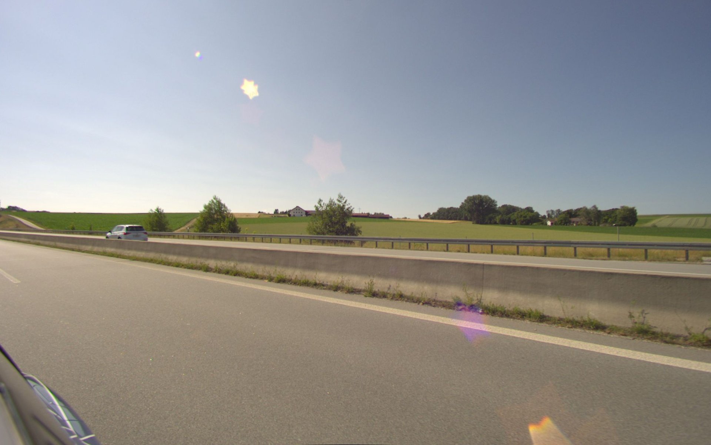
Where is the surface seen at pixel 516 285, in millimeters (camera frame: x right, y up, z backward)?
(2710, -1015, -6036)

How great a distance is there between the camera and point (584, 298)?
534 cm

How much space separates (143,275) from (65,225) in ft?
264

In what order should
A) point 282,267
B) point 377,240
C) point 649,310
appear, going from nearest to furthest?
point 649,310 < point 282,267 < point 377,240

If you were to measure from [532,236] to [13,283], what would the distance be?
22.6 meters

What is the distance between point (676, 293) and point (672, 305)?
0.54 ft

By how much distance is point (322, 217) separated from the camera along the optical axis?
36068 millimetres

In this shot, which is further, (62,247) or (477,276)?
(62,247)

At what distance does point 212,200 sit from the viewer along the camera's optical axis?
161 ft

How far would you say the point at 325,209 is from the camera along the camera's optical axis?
1426 inches

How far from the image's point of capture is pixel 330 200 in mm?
34829

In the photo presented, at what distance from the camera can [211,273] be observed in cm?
1169

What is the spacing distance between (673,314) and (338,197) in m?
30.3

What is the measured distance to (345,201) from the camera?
3470cm

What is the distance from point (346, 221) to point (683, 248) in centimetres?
2367

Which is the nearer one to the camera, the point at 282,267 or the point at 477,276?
the point at 477,276

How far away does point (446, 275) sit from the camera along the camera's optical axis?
6.88 metres

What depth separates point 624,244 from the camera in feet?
54.1

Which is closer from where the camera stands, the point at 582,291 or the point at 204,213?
the point at 582,291

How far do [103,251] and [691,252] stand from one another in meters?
28.8

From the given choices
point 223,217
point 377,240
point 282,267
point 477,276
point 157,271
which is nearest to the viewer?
point 477,276

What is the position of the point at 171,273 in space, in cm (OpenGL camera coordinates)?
(-566, -161, -1170)

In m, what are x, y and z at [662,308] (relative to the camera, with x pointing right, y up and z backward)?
(4.05, -1.10, -4.79)
